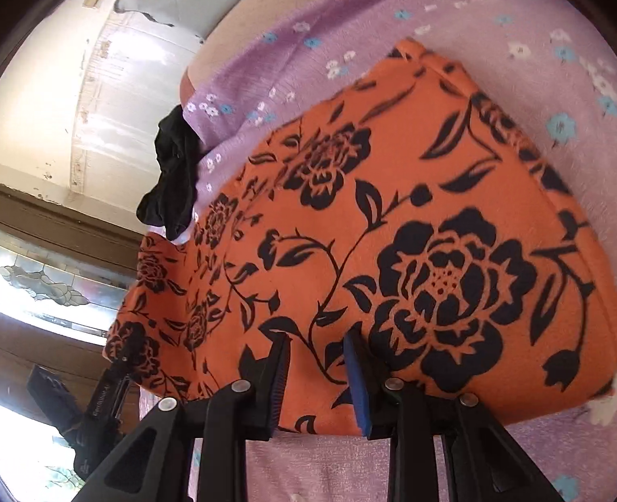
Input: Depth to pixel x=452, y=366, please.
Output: 7cm.
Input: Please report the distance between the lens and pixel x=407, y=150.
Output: 11cm.
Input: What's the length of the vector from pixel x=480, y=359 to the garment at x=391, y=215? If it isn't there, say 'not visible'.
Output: 8cm.
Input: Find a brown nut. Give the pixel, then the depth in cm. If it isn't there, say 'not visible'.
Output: not visible
